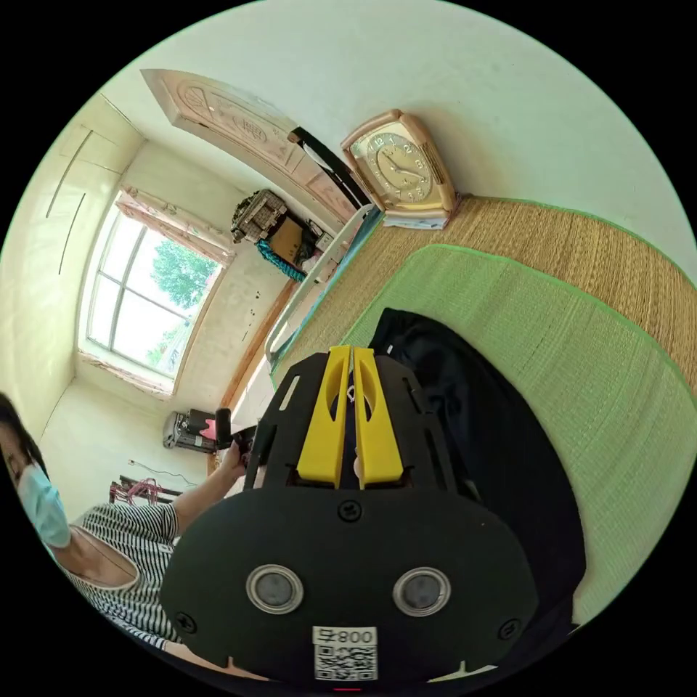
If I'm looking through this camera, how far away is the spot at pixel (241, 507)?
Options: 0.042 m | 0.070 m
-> 0.042 m
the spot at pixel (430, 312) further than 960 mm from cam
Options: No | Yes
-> No
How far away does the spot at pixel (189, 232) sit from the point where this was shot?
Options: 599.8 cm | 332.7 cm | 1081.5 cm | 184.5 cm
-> 184.5 cm
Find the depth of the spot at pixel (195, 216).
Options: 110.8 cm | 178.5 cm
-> 178.5 cm
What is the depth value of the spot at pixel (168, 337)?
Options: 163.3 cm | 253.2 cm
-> 253.2 cm
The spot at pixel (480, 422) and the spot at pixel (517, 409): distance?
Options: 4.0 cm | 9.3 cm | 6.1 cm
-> 6.1 cm
